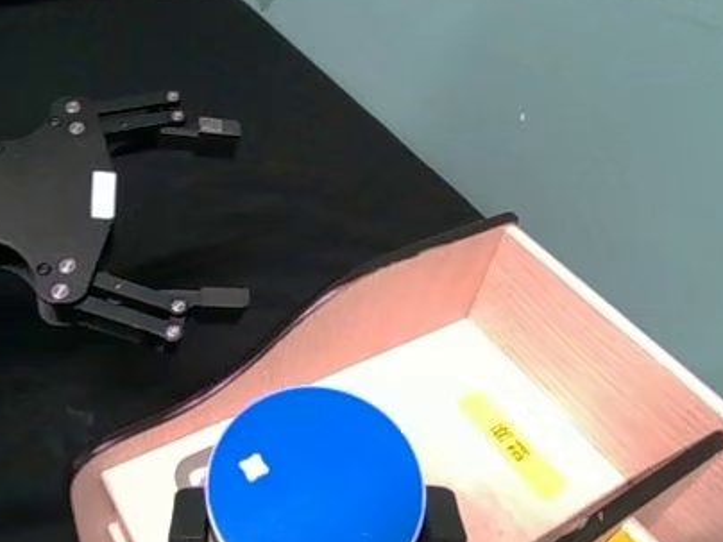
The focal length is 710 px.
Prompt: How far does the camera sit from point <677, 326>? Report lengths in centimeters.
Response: The depth is 43.5 cm.

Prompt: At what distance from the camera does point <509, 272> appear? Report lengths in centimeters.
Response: 29.5 cm from the camera.

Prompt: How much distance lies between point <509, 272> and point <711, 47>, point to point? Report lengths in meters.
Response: About 0.180 m, straight-line.

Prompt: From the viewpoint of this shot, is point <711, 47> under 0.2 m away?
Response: No.

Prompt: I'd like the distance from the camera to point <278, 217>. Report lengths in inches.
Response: The camera is 19.4 in from point <278, 217>.

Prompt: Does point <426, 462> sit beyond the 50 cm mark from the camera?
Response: No.

